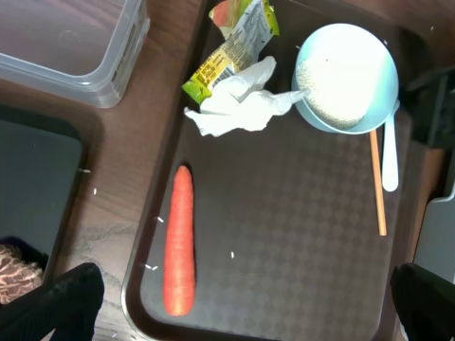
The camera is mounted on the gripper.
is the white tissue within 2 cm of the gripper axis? Yes
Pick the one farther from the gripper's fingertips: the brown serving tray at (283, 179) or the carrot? The brown serving tray
